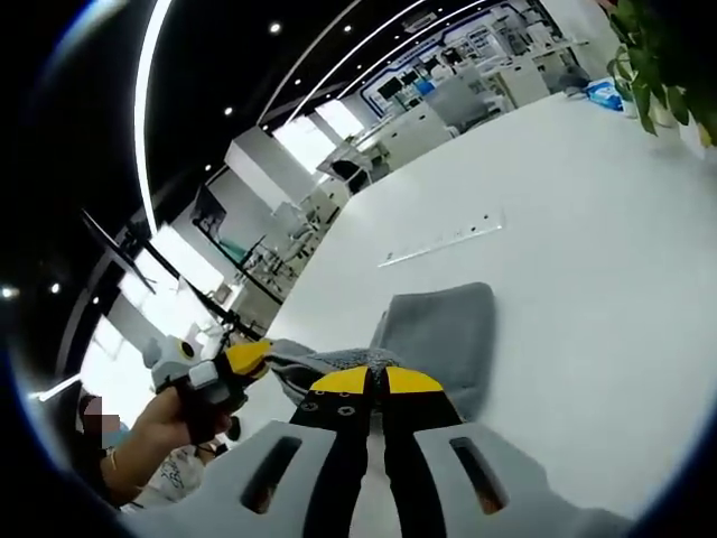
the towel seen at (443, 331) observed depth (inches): 11
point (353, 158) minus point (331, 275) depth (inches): 76
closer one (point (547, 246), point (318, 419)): point (318, 419)
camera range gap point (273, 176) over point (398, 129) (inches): 60
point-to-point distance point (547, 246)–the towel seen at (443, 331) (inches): 7
